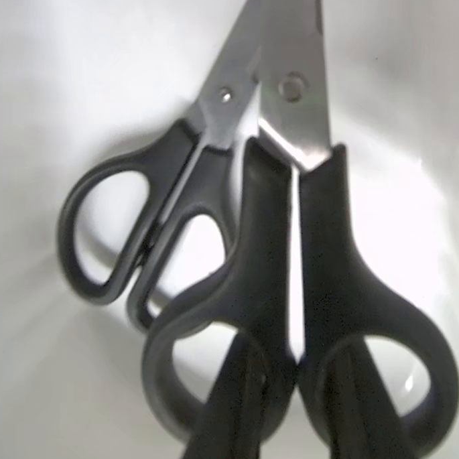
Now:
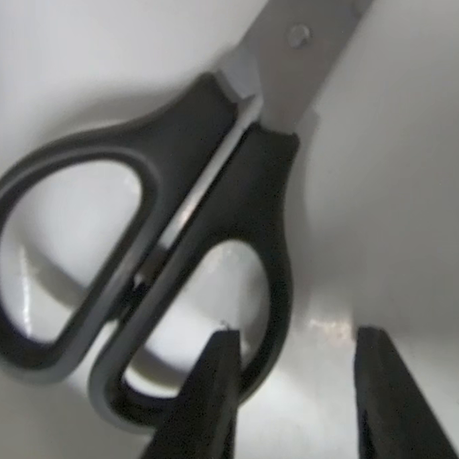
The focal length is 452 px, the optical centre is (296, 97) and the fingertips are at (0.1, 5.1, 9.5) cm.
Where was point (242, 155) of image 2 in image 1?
[202, 164]
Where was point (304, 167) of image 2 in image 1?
[234, 169]
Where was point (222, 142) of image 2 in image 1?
[191, 157]
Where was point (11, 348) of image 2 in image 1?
[80, 290]
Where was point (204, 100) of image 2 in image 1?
[178, 134]
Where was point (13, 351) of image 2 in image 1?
[81, 292]
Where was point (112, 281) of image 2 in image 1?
[134, 244]
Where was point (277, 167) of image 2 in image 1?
[223, 169]
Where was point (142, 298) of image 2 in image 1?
[151, 252]
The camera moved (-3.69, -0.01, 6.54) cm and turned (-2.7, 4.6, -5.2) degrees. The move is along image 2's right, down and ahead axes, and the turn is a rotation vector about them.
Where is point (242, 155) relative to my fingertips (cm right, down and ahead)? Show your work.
In image 1: (202, 164)
Lens distortion: small
Corrected for the turn = (202, 164) rotated by (2.7, -4.6, 5.2) degrees = (159, 133)
Disparity in x = 159 - 242 = -83 px
Pixels from centre = 159 - 296 = -137 px
Depth = (focal length * move right - pixels from centre * move ahead) / disparity = (452 * (-3.69) - (-137) * 6.54) / (-83) = (-1667.88 - (-895.98)) / (-83) = -771.9 / (-83) = 9.3 cm
Right of the camera = (x - centre x) * depth / focal length = (242 - 296) * 9.3 / 452 = -1.1 cm
Down from the camera = (y - centre y) * depth / focal length = (155 - 97) * 9.3 / 452 = 1.2 cm
From the fingertips = (right, down, depth) - fingertips = (-1.1, 1.2, 9.3) - (0.1, 5.1, 9.5) = (-1.2, -3.9, -0.2) cm
Between the fingers? no
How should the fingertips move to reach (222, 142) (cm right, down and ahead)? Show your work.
In image 1: (191, 157)
Lens distortion: small
Corrected for the turn = (191, 157) rotated by (2.7, -4.6, 5.2) degrees = (148, 125)
Disparity in x = 148 - 222 = -74 px
Pixels from centre = 148 - 296 = -148 px
Depth = (focal length * move right - pixels from centre * move ahead) / disparity = (452 * (-3.69) - (-148) * 6.54) / (-74) = (-1667.88 - (-967.92)) / (-74) = -699.96 / (-74) = 9.5 cm
Right of the camera = (x - centre x) * depth / focal length = (222 - 296) * 9.5 / 452 = -1.6 cm
Down from the camera = (y - centre y) * depth / focal length = (142 - 97) * 9.5 / 452 = 0.9 cm
From the fingertips = (right, down, depth) - fingertips = (-1.6, 0.9, 9.5) - (0.1, 5.1, 9.5) = (-1.7, -4.2, 0.0) cm
Between the fingers? no
